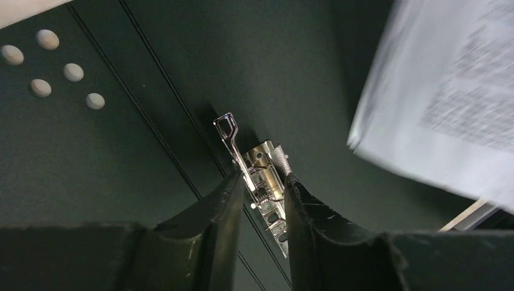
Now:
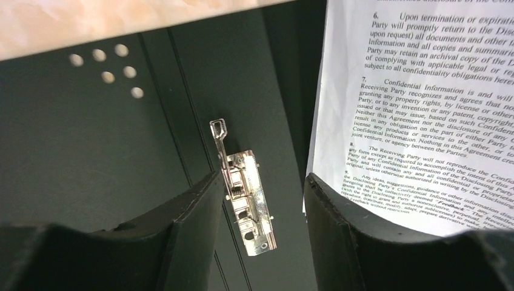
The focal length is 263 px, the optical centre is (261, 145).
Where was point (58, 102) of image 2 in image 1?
out of view
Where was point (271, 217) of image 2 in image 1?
hidden
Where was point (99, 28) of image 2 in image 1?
out of view
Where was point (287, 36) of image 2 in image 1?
out of view
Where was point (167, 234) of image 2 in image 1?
on the gripper
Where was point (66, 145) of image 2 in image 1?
out of view
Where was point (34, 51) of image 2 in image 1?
out of view
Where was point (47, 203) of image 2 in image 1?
out of view
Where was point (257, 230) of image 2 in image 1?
hidden
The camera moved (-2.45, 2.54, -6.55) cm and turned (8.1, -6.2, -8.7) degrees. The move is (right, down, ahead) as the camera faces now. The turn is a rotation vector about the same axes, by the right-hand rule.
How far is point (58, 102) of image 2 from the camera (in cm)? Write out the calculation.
Same point in image 1: out of view, so can't triangulate
Estimated depth ≈ 18.1 cm
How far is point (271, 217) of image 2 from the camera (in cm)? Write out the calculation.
Same point in image 1: hidden, so can't triangulate
Estimated depth ≈ 24.0 cm
